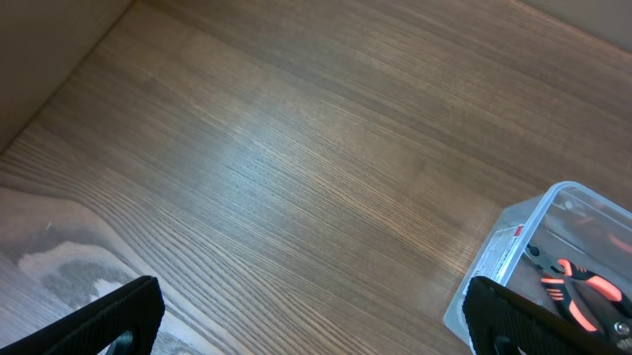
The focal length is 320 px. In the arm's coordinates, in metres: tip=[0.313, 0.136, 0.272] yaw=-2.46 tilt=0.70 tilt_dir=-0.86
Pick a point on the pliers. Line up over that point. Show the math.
Pliers: at (560, 271)
Spot straight below the gripper: (320, 266)
Offset right in the picture ~ 0.275 m
Offset up in the picture ~ -0.005 m
Picture right, in the arm's axes = (cos(yaw), sin(yaw)) = (cos(-2.46), sin(-2.46)) = (-0.777, -0.630)
Picture up, in the arm's axes = (-sin(yaw), cos(yaw)) = (0.630, -0.777)
Move = offset right * picture right + offset up * picture up = 0.275 * (-0.777, -0.630) + (-0.005) * (0.630, -0.777) = (-0.217, -0.169) m
New position = tip + move = (0.313, 0.136) + (-0.217, -0.169) = (0.096, -0.033) m
Distance to move = sqrt((-0.217)**2 + (-0.169)**2) = 0.275 m
Lined up before moving (within 0.02 m)? 0.275 >= 0.02, so no
